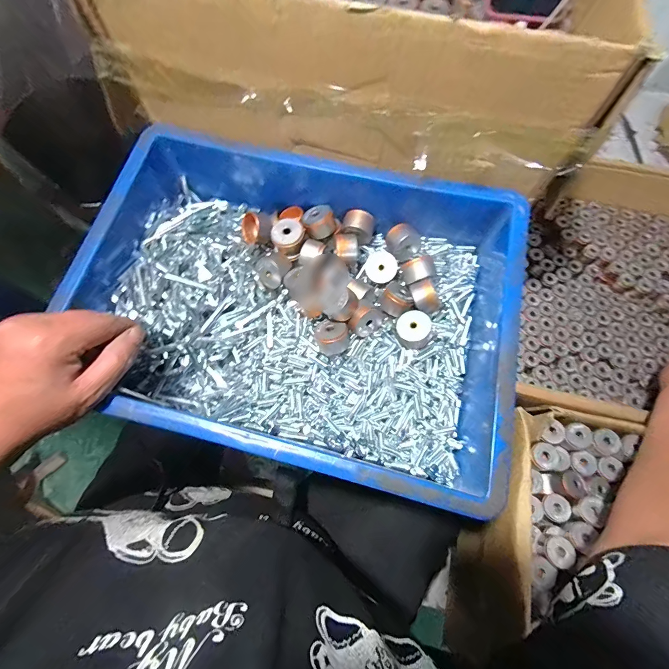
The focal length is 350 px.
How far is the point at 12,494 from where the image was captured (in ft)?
1.645

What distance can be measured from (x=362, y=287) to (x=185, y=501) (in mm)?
290

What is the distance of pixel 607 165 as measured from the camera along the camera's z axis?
547 millimetres

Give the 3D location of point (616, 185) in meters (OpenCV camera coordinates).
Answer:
(0.444, -0.233, 0.562)

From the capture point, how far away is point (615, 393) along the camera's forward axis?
1.617 ft

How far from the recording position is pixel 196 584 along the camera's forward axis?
0.223 metres

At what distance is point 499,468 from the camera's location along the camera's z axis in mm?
268

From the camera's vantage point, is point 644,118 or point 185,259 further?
point 644,118

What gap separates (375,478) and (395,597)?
9.57 inches

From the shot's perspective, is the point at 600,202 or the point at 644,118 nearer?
the point at 600,202

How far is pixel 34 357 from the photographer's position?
234 millimetres

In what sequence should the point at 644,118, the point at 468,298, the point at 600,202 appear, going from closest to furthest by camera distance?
the point at 468,298, the point at 600,202, the point at 644,118

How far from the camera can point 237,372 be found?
37.6 cm

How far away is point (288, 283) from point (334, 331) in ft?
0.237

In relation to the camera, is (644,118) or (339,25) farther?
(644,118)

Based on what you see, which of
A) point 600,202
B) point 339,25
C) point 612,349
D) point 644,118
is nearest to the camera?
point 339,25

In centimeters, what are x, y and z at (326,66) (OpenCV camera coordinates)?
(-0.6, -21.8, 29.1)

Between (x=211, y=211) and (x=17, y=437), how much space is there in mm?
300

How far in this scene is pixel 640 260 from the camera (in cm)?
54.5

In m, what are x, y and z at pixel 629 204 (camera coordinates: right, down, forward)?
(0.477, -0.210, 0.578)

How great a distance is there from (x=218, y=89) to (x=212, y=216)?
0.449 ft

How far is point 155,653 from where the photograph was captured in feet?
0.615

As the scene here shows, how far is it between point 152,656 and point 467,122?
425mm
